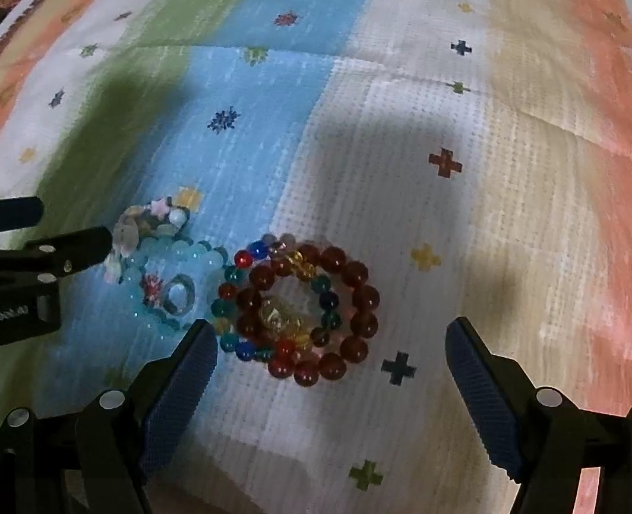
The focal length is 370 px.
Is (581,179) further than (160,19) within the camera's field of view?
No

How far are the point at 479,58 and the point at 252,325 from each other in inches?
9.28

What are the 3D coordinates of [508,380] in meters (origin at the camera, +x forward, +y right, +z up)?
(0.082, 0.049, -0.033)

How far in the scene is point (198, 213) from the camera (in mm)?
205

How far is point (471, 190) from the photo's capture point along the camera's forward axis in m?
0.19

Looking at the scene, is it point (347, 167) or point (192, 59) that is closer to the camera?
point (347, 167)

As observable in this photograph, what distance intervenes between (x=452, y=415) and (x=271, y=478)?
9.4 cm

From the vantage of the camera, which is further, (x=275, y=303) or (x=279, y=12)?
(x=279, y=12)

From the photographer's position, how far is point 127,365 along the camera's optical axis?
0.593 ft

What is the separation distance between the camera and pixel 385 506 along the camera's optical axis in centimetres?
14.6

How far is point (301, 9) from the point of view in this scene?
25.2 centimetres

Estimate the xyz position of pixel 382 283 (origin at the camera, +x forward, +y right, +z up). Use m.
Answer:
(0.181, 0.033, -0.013)

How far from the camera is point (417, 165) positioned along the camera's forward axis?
0.20m

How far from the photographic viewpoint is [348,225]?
0.628ft

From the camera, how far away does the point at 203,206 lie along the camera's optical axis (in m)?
0.21

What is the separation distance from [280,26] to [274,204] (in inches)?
6.29

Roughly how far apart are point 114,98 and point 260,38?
126 mm
